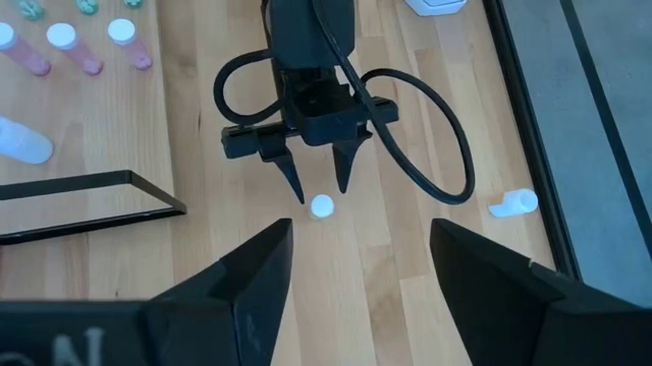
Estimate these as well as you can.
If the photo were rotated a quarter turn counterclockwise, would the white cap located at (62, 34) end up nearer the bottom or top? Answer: Bottom
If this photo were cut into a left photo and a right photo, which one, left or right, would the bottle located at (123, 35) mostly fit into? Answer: Left
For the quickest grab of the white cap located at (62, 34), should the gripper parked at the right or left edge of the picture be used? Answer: Left
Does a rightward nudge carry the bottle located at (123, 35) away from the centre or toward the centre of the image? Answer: Toward the centre
